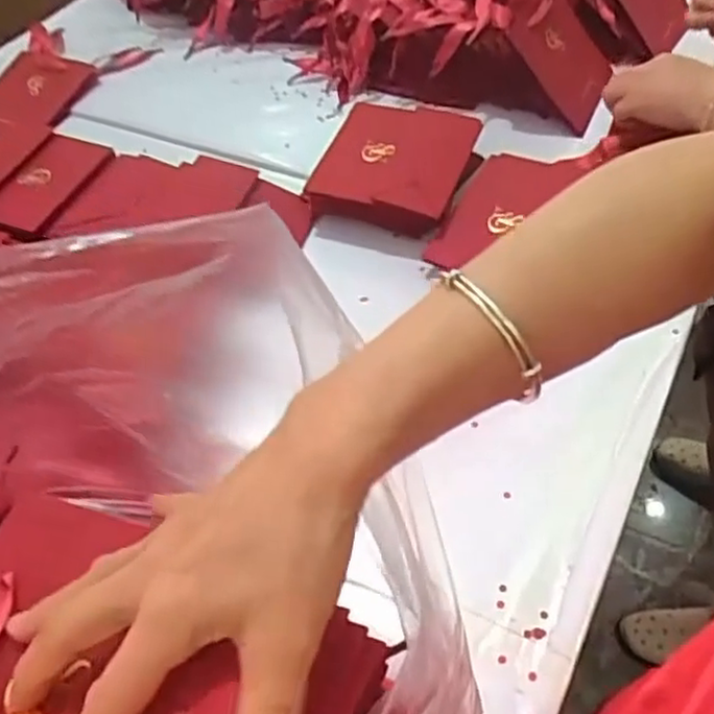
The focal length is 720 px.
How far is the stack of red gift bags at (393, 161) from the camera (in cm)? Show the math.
Edge pixels: (315, 215), (480, 121)
Physical size ≈ 19.2 cm
Apparent size = sqrt((480 - 315)^2 + (215 - 121)^2) = 190 px
Depth = focal length * physical size / apparent size = 720 * 19.2 / 190 = 72.8 cm
